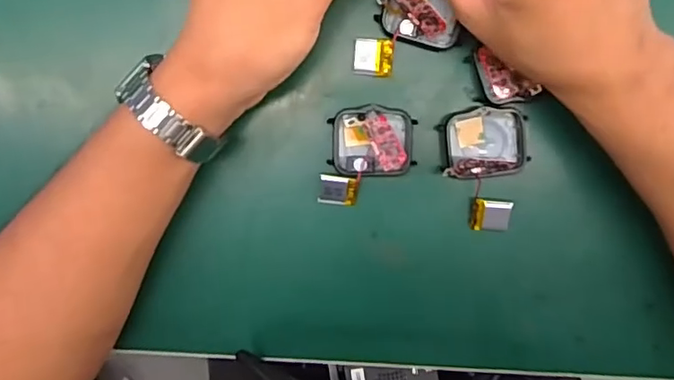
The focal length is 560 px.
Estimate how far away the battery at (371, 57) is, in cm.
30.6
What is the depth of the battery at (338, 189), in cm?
31.7
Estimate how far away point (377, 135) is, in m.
0.307
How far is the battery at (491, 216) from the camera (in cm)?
31.8
